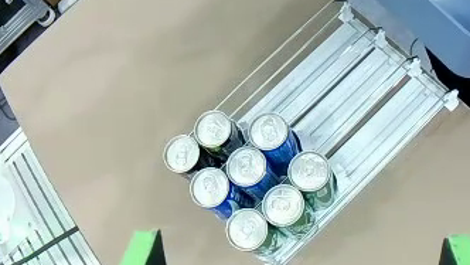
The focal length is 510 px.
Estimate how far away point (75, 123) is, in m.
0.861
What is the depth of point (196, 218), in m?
0.762
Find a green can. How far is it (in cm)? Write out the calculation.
Pixel: (312, 173)
Edges: (300, 190), (330, 168)
Apparent span = sqrt((330 - 300)**2 + (190 - 168)**2) = 37 px
True span ~ 4.5 cm
Distance = focal length * true span / apparent span = 510 * 4.5 / 37 = 62.0 cm
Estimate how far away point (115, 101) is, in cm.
86.2
